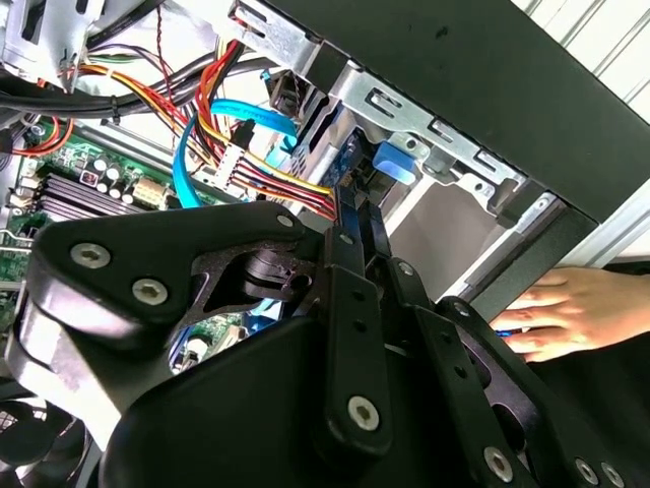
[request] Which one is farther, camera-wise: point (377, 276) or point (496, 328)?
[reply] Point (496, 328)
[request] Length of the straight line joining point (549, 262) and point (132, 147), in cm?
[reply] 27.8 cm
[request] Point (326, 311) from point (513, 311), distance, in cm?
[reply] 38.0 cm
